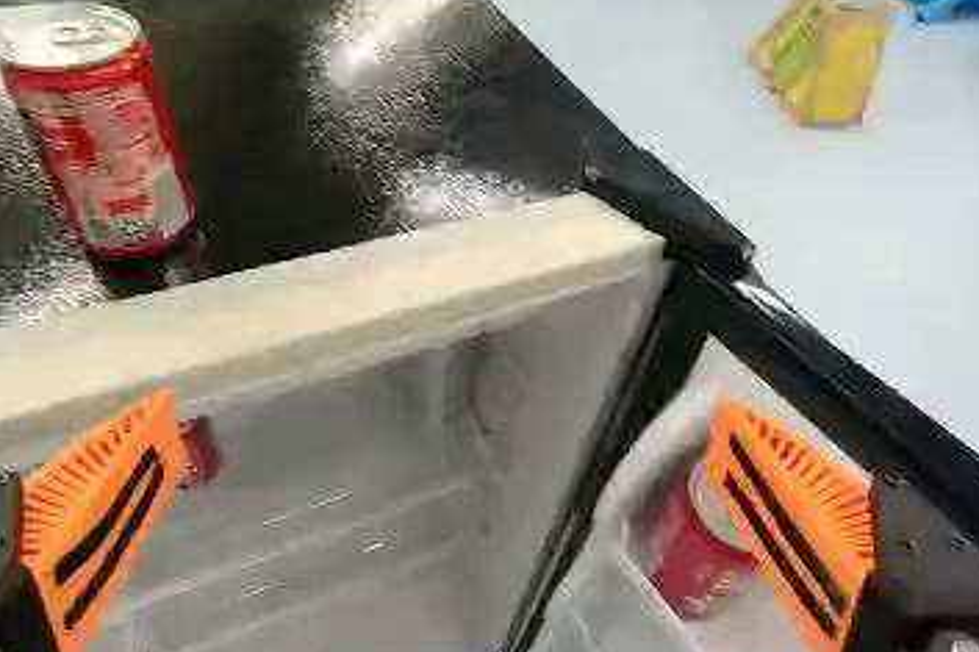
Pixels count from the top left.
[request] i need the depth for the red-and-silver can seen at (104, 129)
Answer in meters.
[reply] Roughly 0.275 m from the viewpoint.
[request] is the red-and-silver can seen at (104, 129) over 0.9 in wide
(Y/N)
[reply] Y.
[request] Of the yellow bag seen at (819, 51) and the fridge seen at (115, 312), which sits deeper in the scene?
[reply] It would be the yellow bag.
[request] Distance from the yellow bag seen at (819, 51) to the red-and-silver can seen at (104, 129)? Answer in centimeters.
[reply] 211.0 cm or so.
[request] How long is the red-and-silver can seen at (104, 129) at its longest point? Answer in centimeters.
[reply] It measures roughly 11.4 cm.
